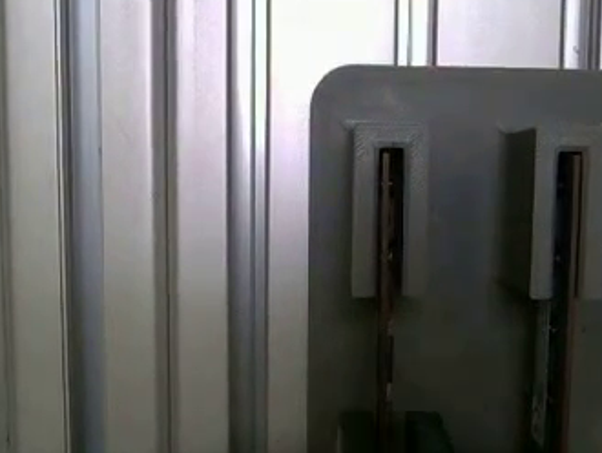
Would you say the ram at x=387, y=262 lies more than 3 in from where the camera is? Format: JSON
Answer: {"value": true}
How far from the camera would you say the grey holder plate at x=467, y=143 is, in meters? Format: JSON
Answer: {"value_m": 0.159}
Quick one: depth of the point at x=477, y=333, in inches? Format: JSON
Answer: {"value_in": 6.4}
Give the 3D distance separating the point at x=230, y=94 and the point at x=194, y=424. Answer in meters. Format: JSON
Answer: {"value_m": 0.080}
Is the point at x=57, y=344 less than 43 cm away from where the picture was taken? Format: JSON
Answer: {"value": true}
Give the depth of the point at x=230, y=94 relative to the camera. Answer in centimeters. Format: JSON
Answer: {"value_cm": 17.0}
